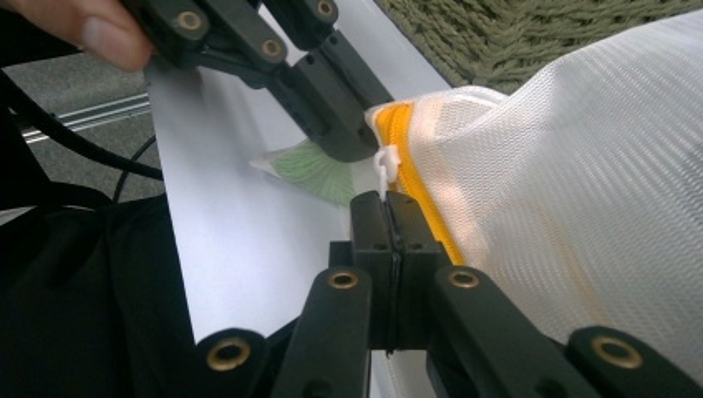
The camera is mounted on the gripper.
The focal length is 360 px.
How far is the spot at (395, 211) from where the picture was taken? Answer: about 3.5 inches
Check the photo: how much farther is the spot at (133, 138) than the spot at (339, 201)? Answer: about 33.7 inches
Looking at this photo, what's the depth of the woven basket located at (514, 25)? Answer: about 5.9 inches
Let me know whether the white table located at (224, 256) is farther from the camera than 3 inches. Answer yes or no. Answer: yes
Can you measure the white table located at (224, 256) to the woven basket located at (514, 25)? Answer: about 6.0 inches
What's the distance from my viewpoint to the spot at (513, 282)? Answer: about 4.0 inches
Where along the depth axis is the spot at (461, 300), counting from the camera? Answer: about 2.4 inches
In the actual world, the spot at (395, 211) is how far from the spot at (339, 201)? Answer: about 2.7 inches
